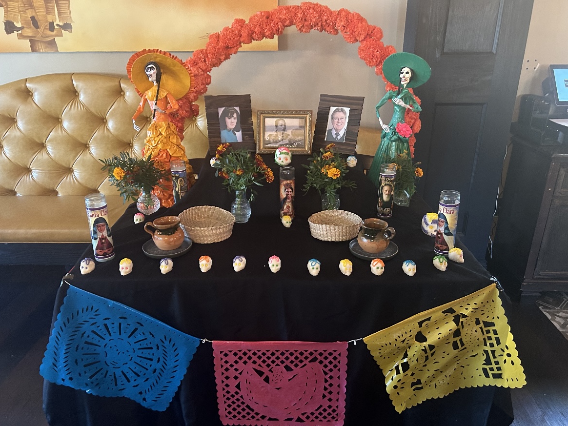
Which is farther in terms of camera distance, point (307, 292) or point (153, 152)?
point (153, 152)

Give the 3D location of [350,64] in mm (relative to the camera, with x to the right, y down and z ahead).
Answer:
(368, -825, 2318)

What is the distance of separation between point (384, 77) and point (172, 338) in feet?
4.50

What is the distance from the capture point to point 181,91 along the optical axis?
1.80 metres

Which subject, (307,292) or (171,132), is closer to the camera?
(307,292)

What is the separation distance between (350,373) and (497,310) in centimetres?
47

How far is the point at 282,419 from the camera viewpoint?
52.3 inches

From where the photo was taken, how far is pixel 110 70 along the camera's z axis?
2.36 meters

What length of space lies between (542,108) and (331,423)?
6.18 feet

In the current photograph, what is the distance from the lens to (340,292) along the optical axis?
1217 mm

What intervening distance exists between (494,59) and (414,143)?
569 millimetres

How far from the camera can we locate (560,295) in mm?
2169

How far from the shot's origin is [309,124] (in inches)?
70.9

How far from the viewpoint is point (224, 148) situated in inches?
65.6

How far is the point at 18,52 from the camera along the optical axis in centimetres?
235

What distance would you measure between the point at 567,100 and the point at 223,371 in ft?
7.05

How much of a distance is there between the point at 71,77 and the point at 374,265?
201cm

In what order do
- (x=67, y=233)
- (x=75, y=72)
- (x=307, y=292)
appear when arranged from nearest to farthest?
1. (x=307, y=292)
2. (x=67, y=233)
3. (x=75, y=72)

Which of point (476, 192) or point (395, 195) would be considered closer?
point (395, 195)

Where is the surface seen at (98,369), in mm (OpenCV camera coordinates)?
(-562, 475, 1265)

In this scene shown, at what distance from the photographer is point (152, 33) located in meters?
2.25

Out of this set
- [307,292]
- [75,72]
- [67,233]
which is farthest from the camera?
[75,72]

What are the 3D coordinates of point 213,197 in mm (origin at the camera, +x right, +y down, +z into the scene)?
(-282, -62, 1663)
